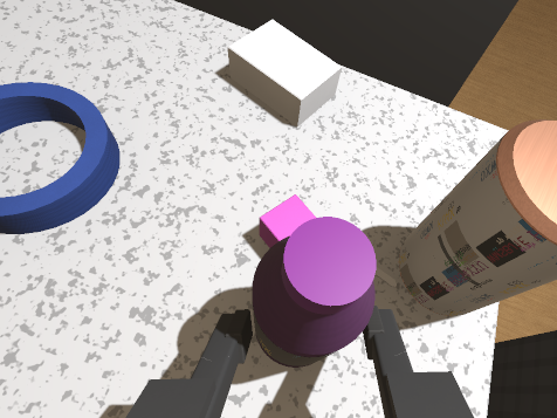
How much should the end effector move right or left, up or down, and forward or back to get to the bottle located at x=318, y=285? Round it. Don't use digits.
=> One centimetre right, then five centimetres up, then five centimetres back
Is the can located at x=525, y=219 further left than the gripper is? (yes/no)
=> No
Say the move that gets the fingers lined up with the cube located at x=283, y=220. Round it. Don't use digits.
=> Two centimetres left, then three centimetres up
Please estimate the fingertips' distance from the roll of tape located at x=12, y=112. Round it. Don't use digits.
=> Twenty-four centimetres
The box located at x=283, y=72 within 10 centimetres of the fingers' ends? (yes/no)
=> No
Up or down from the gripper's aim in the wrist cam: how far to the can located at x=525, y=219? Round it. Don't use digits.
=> Six centimetres up
